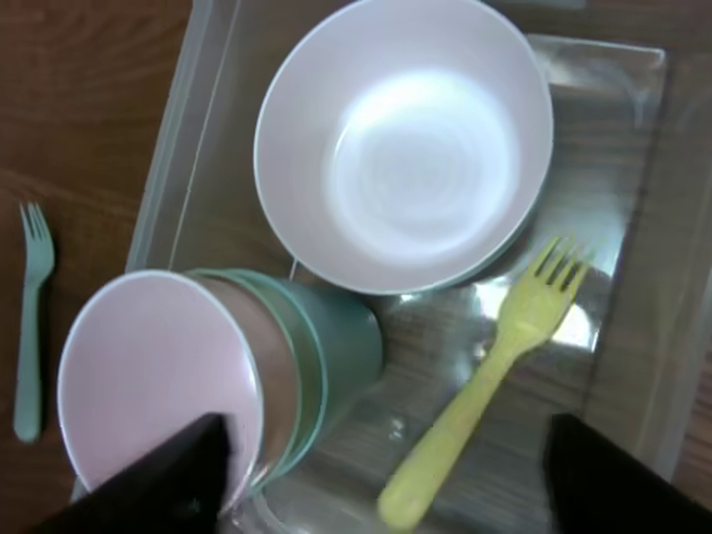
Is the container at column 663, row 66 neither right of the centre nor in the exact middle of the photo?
No.
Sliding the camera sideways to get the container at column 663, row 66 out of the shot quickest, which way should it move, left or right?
Left.
